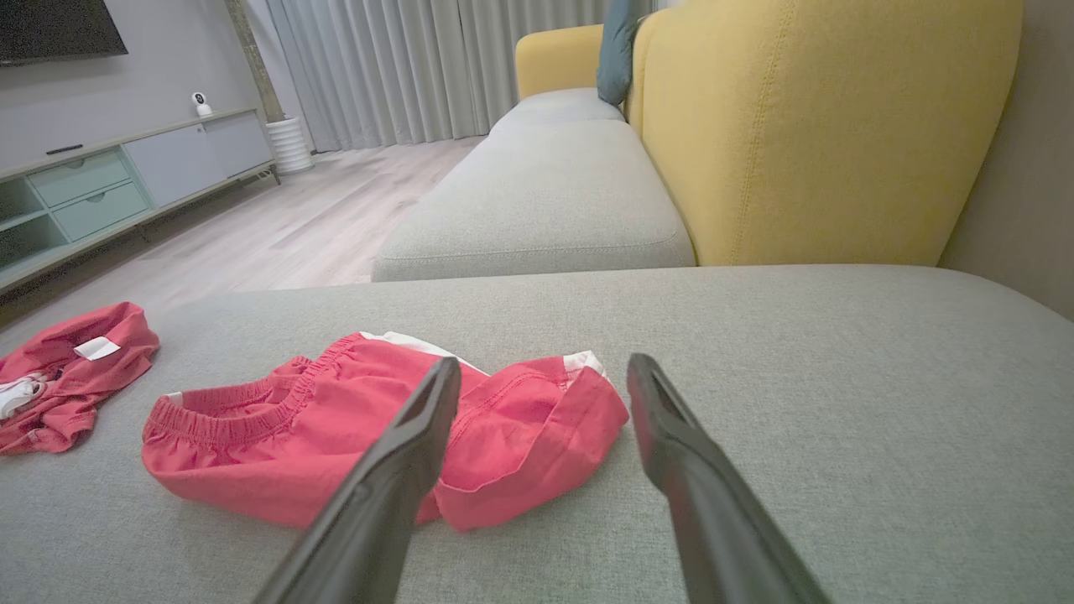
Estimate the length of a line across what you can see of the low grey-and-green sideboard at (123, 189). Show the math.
Real size ≈ 38.1 cm
Endpoints: (103, 143), (138, 224)
Size in pixels = sqrt((138 - 103)^2 + (224 - 143)^2) = 88 px
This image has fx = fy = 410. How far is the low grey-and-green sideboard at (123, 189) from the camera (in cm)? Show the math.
Depth = focal length * real size / size in pixels = 410 * 38.1 / 88 = 177.5 cm
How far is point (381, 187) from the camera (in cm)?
250.8
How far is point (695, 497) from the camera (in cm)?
7.1
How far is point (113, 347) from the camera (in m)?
0.395
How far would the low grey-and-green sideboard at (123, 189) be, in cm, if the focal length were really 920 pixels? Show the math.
Depth = focal length * real size / size in pixels = 920 * 38.1 / 88 = 398.3 cm
